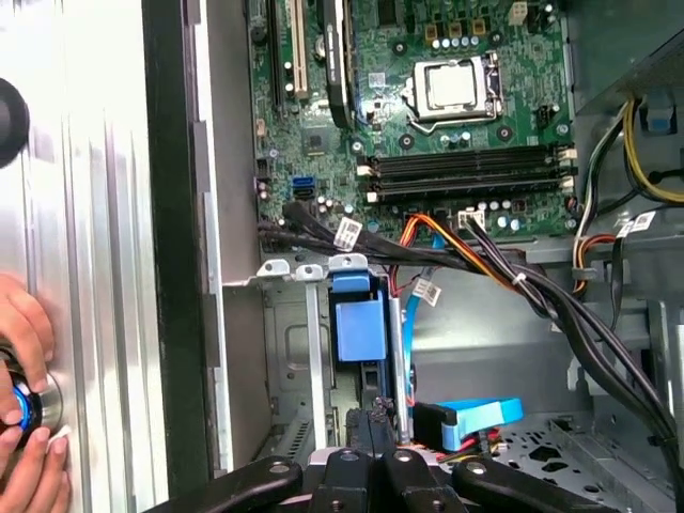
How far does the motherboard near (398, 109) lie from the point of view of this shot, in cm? 33.1 cm
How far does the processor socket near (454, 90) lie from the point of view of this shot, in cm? 32.4 cm
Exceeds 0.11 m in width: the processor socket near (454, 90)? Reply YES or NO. NO
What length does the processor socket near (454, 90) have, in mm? 76 mm
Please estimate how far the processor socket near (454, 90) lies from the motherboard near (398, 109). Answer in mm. 45 mm
